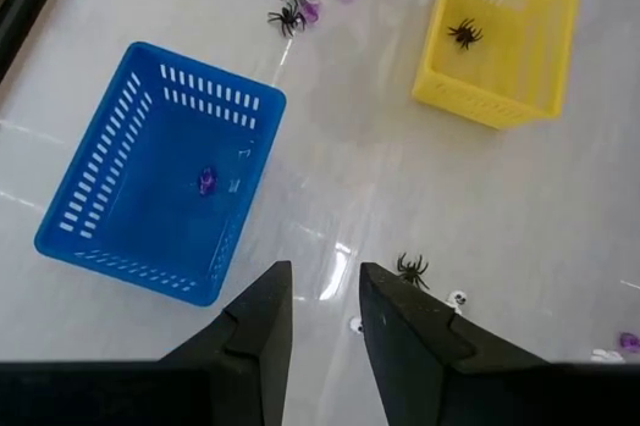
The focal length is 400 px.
Would cropping away the left half of this picture keep the black spider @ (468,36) in view? yes
Were the black spider exchanged with an item placed at the very middle of the picture, in which direction, right or left, would the item be carried? right
Suppose I mirror this picture across its vertical axis. Would the blue basket @ (186,120) then appear on the right or left? right
Moving sideways at a steady speed, the blue basket @ (186,120) would exit the picture quickest by heading which way, left or right? left
